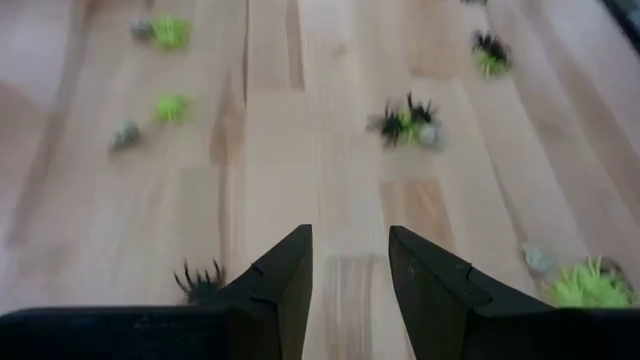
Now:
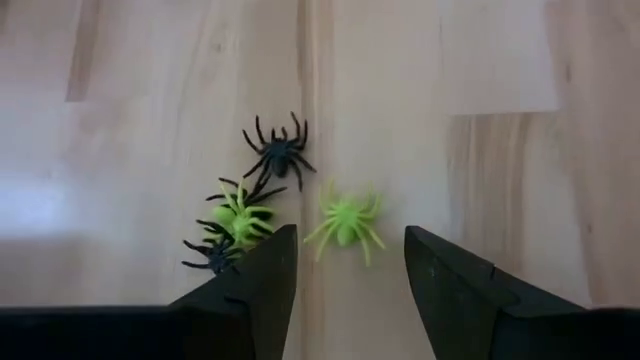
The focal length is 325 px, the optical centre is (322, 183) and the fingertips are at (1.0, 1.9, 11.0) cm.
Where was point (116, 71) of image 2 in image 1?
[60, 219]
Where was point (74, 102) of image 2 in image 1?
[16, 245]
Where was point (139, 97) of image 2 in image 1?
[78, 245]
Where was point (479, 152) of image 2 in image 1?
[343, 286]
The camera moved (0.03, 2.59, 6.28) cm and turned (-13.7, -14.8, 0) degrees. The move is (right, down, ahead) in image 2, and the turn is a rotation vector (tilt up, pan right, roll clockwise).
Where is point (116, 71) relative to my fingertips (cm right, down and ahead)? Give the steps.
Match in image 1: (60, 219)
Lens distortion: small
Corrected for the turn = (60, 219) rotated by (13.7, 14.8, 0) degrees = (177, 141)
Shift in y = 141 - 71 = 70 px
Pixels from centre = 141 - 183 = -42 px
Depth = (focal length * move down - pixels from centre * move ahead) / shift = (325 * 2.59 - (-42) * 6.28) / 70 = (841.75 - (-263.76)) / 70 = 1105.51 / 70 = 15.8 cm
Right of the camera = (x - centre x) * depth / focal length = (116 - 322) * 15.8 / 325 = -10.0 cm
Down from the camera = (y - centre y) * depth / focal length = (71 - 183) * 15.8 / 325 = -5.4 cm
Offset = (right, down, depth) - fingertips = (-10.0, -5.4, 15.8) - (1.0, 1.9, 11.0) = (-11.0, -7.3, 4.8) cm
Would closing now pinch that exact spot? no
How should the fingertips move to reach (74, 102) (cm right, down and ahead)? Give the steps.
Match in image 1: (16, 245)
Lens distortion: small
Corrected for the turn = (16, 245) rotated by (13.7, 14.8, 0) degrees = (149, 162)
Shift in x = 149 - 74 = 75 px
Pixels from centre = 149 - 322 = -173 px
Depth = (focal length * move right - pixels from centre * move ahead) / shift = (325 * 0.03 - (-173) * 6.28) / 75 = (9.75 - (-1086.44)) / 75 = 1096.19 / 75 = 14.6 cm
Right of the camera: about -11.3 cm
Down from the camera: about -3.7 cm
Offset = (right, down, depth) - fingertips = (-11.3, -3.7, 14.6) - (1.0, 1.9, 11.0) = (-12.3, -5.6, 3.6) cm
Would closing now pinch that exact spot? no
